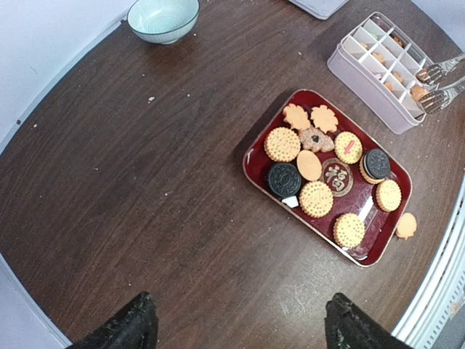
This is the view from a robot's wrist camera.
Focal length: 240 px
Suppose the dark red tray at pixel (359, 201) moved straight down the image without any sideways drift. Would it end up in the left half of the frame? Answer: no
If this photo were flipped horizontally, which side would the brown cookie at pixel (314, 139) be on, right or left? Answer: left
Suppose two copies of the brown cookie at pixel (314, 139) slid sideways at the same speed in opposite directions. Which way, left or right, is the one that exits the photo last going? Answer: left
